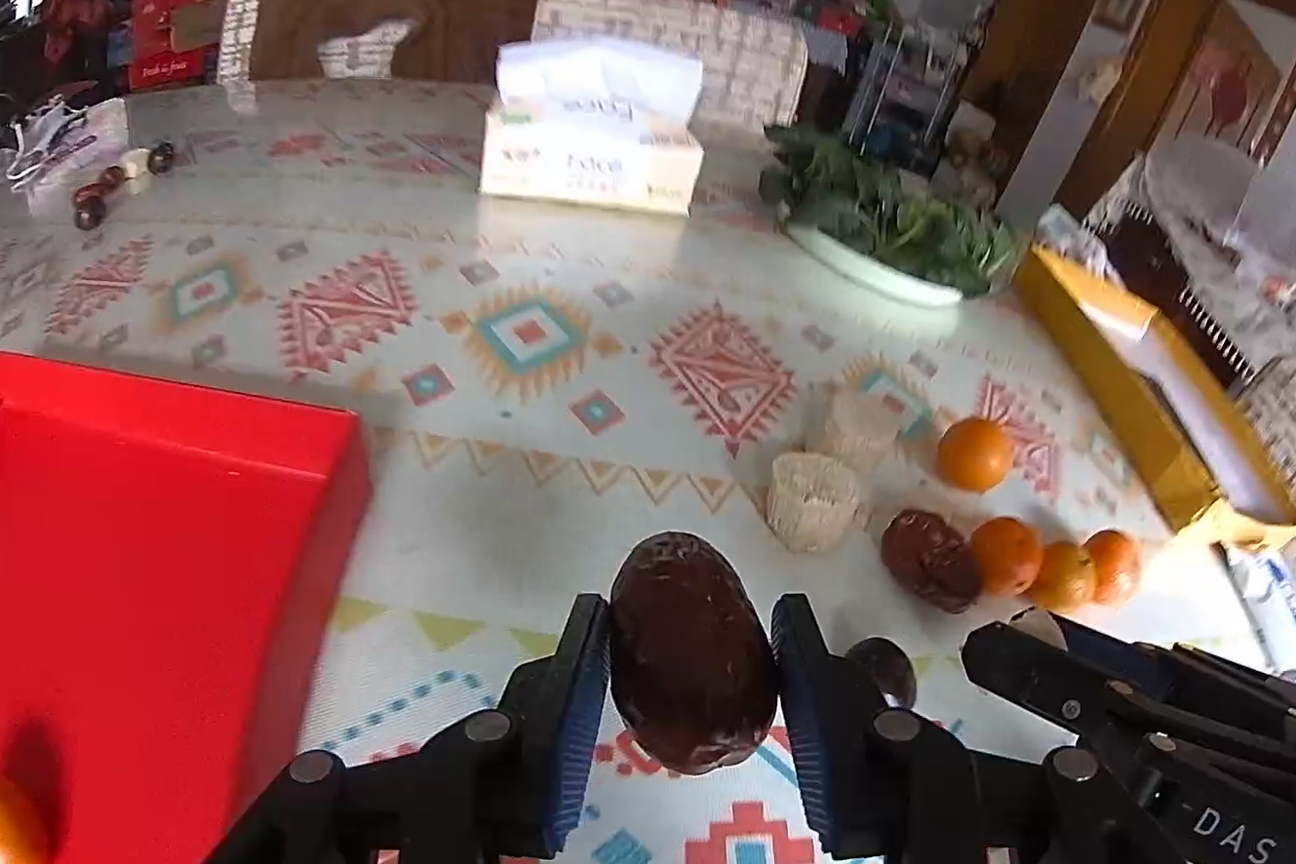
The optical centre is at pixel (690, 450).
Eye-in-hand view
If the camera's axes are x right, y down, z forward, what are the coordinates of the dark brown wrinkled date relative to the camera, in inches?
(0.0, 1.4, 4.0)
